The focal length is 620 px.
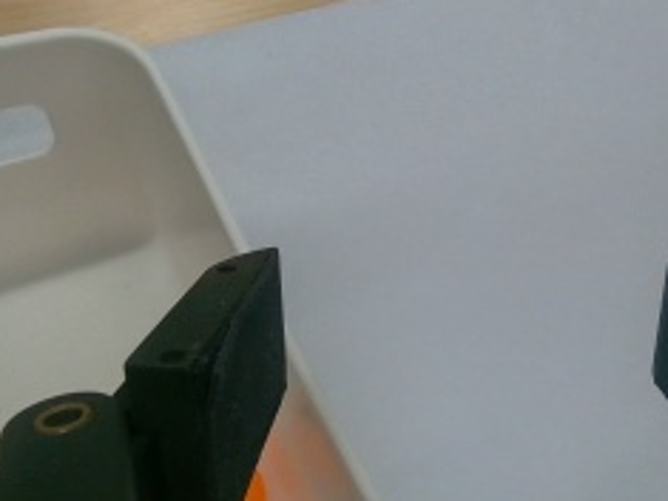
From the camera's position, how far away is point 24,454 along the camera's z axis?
6.8 cm

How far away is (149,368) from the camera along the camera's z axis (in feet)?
0.24

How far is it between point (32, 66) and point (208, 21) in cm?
19.3

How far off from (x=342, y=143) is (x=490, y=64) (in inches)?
4.18

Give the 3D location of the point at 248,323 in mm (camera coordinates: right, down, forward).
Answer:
(-11, 10, 87)

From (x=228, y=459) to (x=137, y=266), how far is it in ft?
0.61

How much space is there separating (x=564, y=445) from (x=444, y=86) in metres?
0.19

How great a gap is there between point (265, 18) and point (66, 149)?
196 mm

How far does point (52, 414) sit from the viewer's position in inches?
2.93

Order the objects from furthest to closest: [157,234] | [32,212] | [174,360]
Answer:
[157,234], [32,212], [174,360]

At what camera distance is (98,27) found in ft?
1.13

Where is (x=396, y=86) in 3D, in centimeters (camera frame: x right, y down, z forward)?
(3.4, -8.5, 32.5)

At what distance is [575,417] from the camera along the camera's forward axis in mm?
247

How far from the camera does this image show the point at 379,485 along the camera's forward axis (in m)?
0.23

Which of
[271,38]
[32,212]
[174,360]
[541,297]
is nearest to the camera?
[174,360]

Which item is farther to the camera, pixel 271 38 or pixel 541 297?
pixel 271 38

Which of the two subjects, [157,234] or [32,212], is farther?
[157,234]

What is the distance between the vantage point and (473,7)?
0.36m

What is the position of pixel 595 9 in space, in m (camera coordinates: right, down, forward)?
(0.165, -0.152, 0.379)

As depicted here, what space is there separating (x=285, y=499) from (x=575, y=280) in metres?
0.16

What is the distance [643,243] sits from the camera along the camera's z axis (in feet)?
0.97

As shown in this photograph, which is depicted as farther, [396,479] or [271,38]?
[271,38]

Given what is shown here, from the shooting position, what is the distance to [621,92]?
34.8 cm
